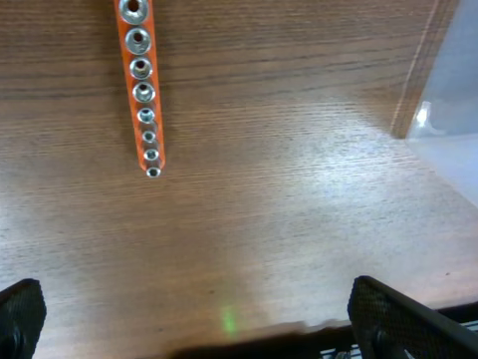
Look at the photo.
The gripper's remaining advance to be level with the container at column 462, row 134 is 0.175 m.
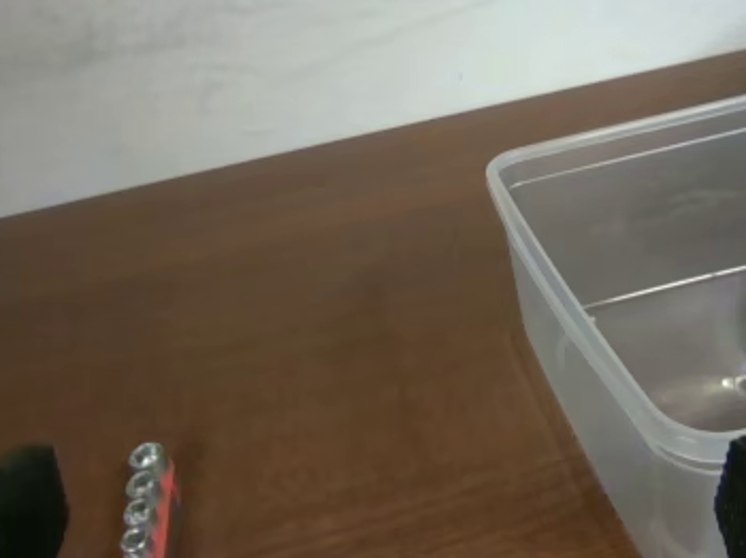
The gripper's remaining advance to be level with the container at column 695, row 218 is 0.251 m.
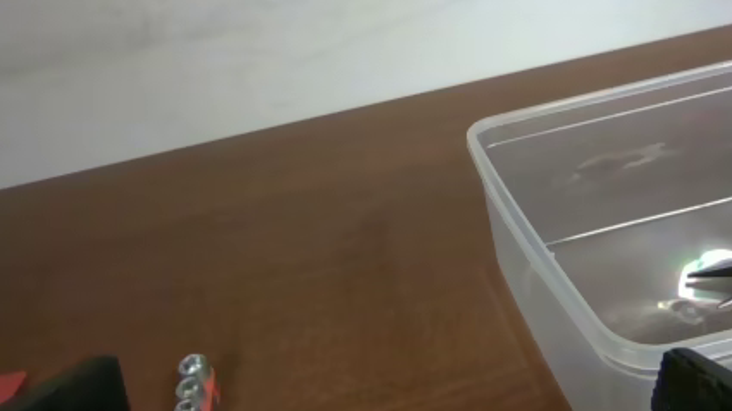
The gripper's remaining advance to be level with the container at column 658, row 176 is 0.254 m.
